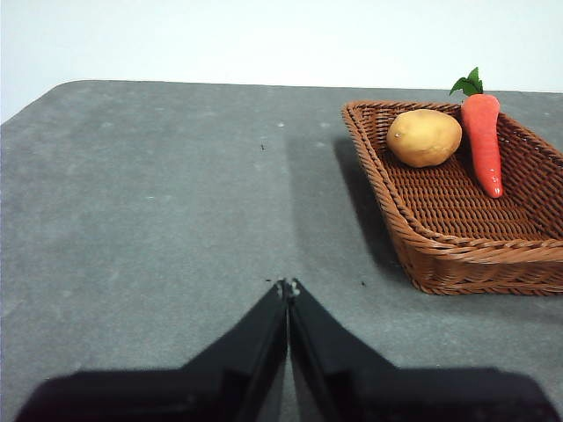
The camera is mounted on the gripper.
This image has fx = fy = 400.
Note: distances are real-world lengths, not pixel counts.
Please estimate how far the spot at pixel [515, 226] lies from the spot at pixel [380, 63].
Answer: 46.4 centimetres.
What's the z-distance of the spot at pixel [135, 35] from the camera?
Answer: 66.3 centimetres.
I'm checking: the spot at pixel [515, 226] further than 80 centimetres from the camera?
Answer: Nope.
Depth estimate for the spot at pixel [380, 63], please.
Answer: 72.8 centimetres.
